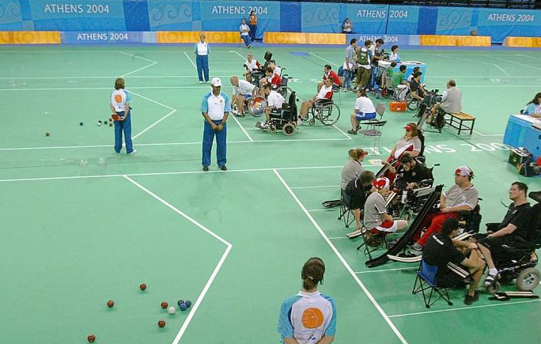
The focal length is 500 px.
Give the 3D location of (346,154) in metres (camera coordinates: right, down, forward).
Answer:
(2.00, -0.46, 13.13)

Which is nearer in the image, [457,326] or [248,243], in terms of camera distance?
[457,326]

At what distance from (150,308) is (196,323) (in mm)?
732

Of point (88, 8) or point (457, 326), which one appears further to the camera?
point (88, 8)

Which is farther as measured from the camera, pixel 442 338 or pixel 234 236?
pixel 234 236

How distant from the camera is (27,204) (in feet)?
32.3

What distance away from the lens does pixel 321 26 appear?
32675mm

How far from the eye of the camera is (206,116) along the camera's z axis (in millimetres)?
11251

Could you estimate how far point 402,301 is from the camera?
7.33 meters

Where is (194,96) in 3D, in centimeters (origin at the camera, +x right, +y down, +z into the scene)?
(-277, -272, 1816)

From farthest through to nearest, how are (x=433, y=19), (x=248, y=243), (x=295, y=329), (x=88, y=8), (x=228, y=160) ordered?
(x=433, y=19)
(x=88, y=8)
(x=228, y=160)
(x=248, y=243)
(x=295, y=329)

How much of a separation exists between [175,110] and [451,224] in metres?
11.5

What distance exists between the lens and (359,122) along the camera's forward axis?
14635 millimetres

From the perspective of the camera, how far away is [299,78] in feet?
70.9

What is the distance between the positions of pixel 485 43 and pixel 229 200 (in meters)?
30.3

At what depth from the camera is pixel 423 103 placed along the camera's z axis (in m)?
16.5

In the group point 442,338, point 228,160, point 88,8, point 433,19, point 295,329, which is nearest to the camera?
point 295,329

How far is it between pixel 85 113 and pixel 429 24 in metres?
26.0

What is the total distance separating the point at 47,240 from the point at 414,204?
6.57m

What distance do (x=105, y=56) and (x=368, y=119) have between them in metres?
15.9

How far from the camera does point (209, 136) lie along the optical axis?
1145 cm

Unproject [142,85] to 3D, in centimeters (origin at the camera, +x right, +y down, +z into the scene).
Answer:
(-497, -339, 1949)

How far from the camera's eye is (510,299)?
749cm
